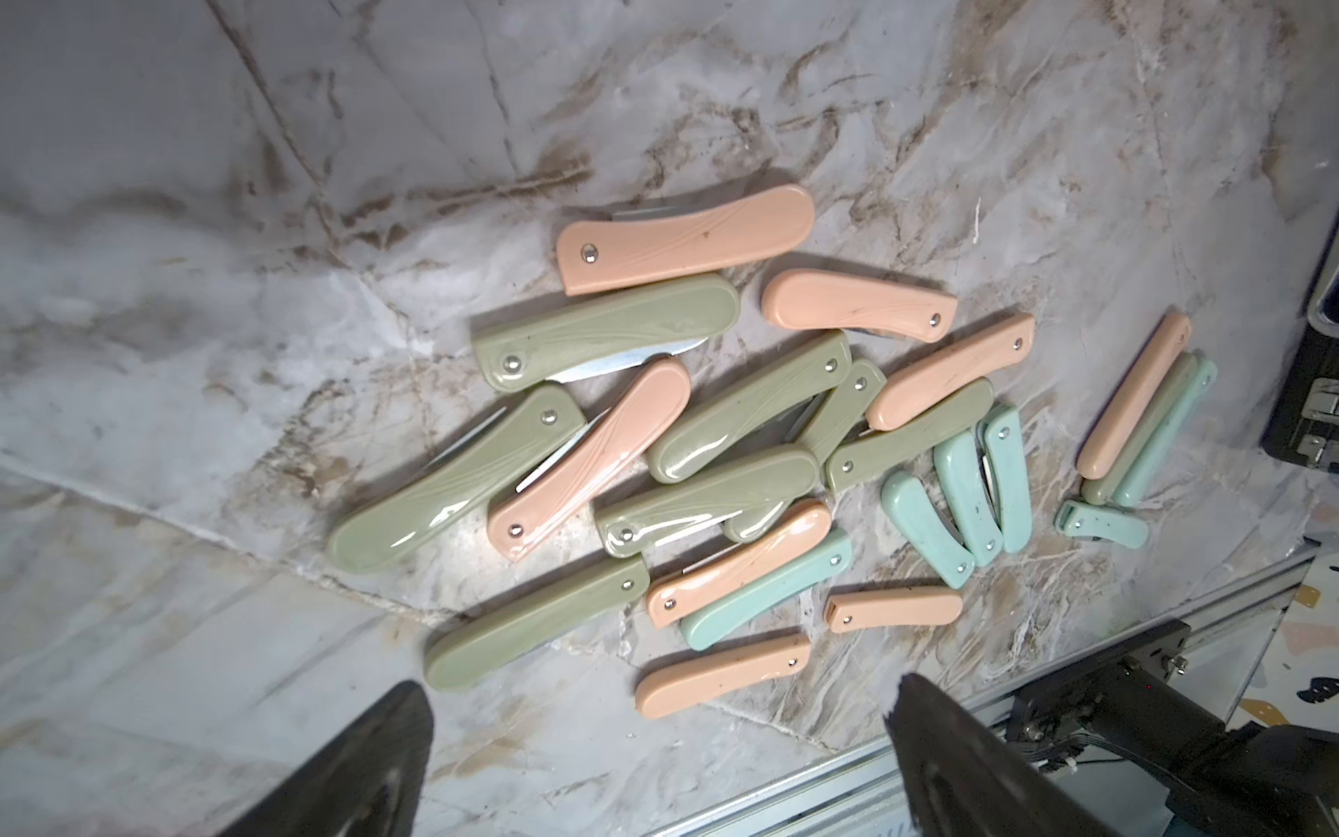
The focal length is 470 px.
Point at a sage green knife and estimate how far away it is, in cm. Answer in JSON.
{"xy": [718, 423], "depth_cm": 19.2}
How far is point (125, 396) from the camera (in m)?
0.138
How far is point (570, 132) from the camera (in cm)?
15.3
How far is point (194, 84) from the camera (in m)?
0.123
